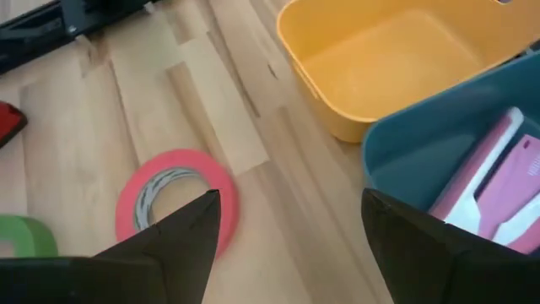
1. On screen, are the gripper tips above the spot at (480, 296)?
Yes.
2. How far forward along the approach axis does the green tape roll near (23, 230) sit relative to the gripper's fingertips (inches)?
5.2 in.
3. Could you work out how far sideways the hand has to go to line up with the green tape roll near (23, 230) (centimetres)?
25.8 cm to the left.
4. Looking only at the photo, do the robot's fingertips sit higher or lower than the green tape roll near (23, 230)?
Higher.
